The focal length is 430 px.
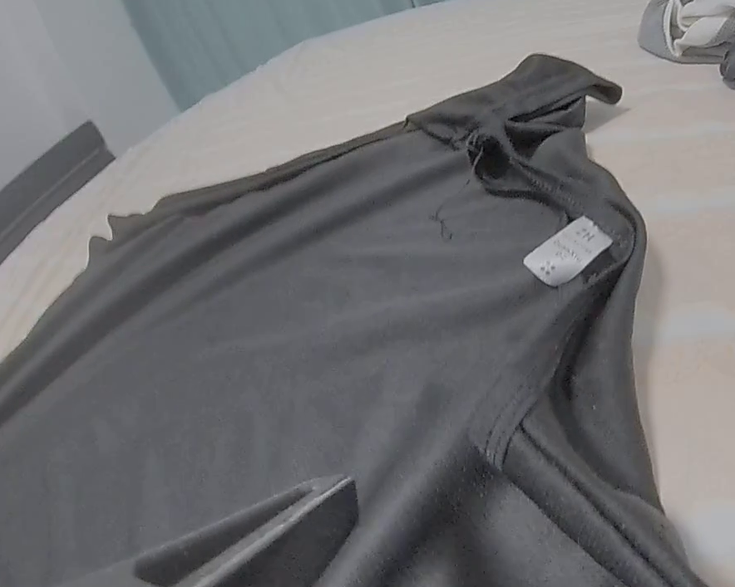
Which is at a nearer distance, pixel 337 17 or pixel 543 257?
pixel 543 257

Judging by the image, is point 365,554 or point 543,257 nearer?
point 365,554

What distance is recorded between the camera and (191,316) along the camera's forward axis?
282 mm

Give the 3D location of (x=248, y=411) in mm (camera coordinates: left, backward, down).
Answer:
(54, -197, 51)

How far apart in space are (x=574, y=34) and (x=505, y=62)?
10.9 centimetres

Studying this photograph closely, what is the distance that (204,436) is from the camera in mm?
199

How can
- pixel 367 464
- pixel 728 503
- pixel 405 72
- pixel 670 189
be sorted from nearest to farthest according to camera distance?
pixel 728 503 → pixel 367 464 → pixel 670 189 → pixel 405 72

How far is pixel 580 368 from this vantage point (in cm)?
12.7

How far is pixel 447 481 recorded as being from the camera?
130 mm

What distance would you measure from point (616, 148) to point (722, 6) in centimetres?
18.2

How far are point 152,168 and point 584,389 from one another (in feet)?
2.605

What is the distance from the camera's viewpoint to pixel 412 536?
0.124m

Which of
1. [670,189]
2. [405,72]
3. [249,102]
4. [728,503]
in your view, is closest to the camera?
[728,503]

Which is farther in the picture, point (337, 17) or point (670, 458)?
point (337, 17)

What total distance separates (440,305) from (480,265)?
1.08 inches

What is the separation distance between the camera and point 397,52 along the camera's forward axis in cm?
66.0

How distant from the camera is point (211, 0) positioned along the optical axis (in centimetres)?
183.7

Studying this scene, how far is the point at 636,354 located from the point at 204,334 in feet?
0.746

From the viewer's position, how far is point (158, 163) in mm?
747

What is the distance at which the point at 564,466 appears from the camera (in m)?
0.098

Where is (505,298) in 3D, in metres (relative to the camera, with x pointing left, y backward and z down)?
(-0.056, -0.171, 0.002)

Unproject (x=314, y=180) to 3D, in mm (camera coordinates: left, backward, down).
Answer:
(42, -330, -83)

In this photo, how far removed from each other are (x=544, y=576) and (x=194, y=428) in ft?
0.544
